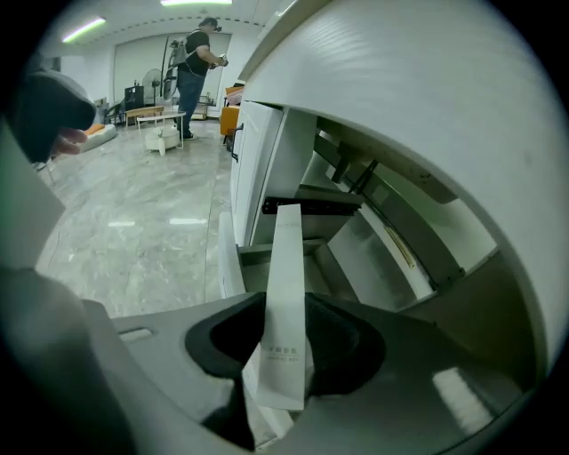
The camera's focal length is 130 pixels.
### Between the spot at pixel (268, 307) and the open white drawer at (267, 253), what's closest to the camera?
Comparing how far the spot at pixel (268, 307) and the open white drawer at (267, 253) are from the camera, the nearer is the spot at pixel (268, 307).

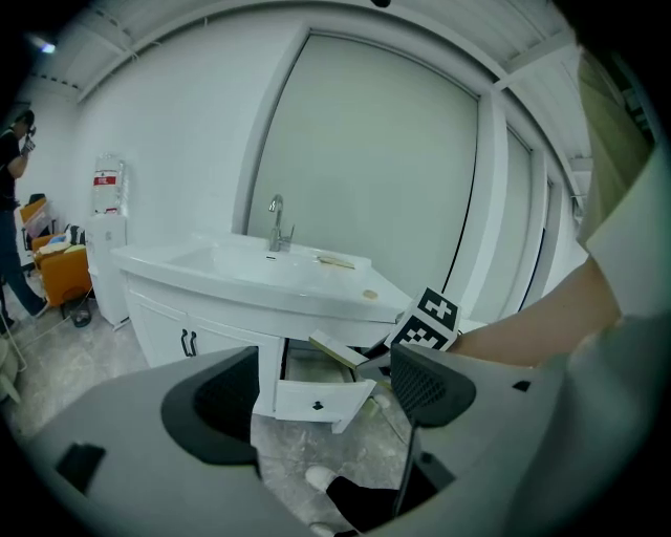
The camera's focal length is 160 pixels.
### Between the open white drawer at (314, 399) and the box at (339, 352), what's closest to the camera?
Comparing how far the open white drawer at (314, 399) and the box at (339, 352) are from the camera, the nearer is the box.

